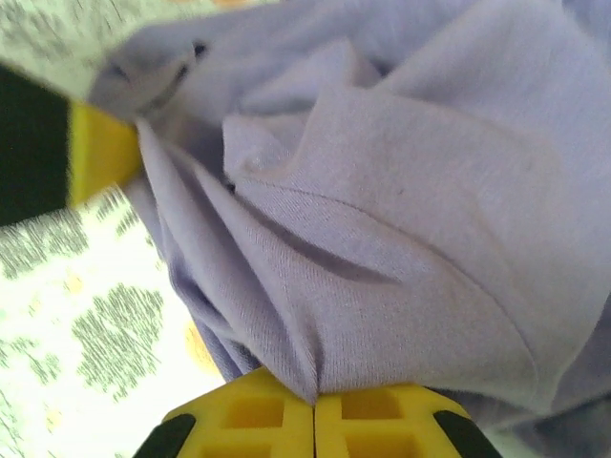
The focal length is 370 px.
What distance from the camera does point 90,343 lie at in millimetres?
206

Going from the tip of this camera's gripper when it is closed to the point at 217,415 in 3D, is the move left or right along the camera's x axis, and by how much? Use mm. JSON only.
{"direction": "left", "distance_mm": 17}

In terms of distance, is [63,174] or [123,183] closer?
[63,174]

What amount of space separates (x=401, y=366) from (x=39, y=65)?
0.321m

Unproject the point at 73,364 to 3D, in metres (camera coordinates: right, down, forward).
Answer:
(-0.131, 0.075, 0.205)

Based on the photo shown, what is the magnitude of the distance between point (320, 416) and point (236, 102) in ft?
0.511

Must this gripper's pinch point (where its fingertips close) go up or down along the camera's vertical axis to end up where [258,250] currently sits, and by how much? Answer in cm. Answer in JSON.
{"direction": "up", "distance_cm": 3.0}

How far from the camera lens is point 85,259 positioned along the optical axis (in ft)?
0.722

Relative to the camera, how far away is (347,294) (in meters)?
0.081

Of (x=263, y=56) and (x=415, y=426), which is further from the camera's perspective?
(x=263, y=56)

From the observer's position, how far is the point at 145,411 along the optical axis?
0.192 m

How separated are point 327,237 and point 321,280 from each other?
0.053 feet

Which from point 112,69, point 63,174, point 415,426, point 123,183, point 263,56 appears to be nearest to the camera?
point 415,426

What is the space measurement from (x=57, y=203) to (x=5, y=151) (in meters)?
0.020

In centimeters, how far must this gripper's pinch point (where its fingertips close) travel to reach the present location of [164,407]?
13.6

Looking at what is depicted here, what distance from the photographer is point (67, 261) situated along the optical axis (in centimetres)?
22.1

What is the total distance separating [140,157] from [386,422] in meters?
0.134

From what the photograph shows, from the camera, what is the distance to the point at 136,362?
0.199 metres

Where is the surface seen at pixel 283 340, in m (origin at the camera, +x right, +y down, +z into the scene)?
(-0.005, 0.024, 0.079)

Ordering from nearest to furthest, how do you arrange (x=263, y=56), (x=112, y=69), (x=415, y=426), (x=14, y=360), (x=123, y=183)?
(x=415, y=426), (x=123, y=183), (x=263, y=56), (x=14, y=360), (x=112, y=69)

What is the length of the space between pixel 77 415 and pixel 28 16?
289mm

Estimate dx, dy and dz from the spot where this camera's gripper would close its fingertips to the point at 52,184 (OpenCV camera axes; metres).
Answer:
(-0.080, -0.049, 0.021)

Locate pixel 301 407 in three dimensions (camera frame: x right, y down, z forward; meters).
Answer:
(-0.001, 0.032, 0.066)

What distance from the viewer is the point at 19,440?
19.9 cm

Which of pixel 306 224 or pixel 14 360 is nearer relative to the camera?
pixel 306 224

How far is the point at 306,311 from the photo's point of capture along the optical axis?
0.260 feet

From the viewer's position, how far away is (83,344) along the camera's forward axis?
0.678ft
